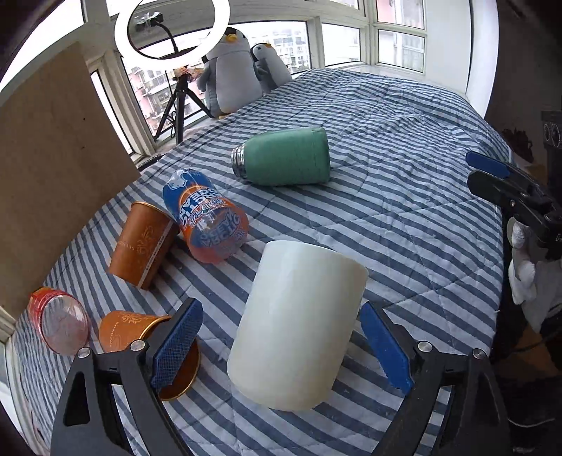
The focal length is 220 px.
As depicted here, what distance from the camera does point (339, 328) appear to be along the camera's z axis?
9.3cm

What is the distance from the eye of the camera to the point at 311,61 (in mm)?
774

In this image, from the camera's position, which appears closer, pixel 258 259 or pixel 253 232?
pixel 258 259

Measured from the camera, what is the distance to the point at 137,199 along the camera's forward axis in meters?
0.329

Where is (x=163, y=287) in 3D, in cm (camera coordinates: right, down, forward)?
(-13.3, 5.3, 21.3)

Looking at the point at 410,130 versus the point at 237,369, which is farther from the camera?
the point at 410,130

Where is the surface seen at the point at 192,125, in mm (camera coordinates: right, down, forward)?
(-256, -326, 518)

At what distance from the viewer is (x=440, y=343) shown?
0.139 m

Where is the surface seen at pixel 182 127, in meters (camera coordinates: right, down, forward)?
(-0.230, -0.260, 0.416)

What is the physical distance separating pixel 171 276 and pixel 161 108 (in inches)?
20.26

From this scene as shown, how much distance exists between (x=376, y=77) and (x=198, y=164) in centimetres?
65.4

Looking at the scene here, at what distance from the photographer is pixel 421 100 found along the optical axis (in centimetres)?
42.6

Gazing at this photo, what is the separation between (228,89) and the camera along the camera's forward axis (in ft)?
1.539

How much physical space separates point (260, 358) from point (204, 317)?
120 mm

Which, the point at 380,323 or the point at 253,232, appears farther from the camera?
the point at 253,232

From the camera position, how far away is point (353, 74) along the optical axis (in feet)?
1.853

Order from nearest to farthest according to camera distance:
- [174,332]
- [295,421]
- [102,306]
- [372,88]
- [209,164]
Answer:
[174,332]
[295,421]
[102,306]
[209,164]
[372,88]

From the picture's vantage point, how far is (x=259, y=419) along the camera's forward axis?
12.7 cm

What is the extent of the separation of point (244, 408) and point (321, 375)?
0.098m

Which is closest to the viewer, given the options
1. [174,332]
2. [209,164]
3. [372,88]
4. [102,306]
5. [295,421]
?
[174,332]

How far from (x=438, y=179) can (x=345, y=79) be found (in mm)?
522

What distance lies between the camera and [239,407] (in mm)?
134

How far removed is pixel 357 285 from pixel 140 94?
626 millimetres
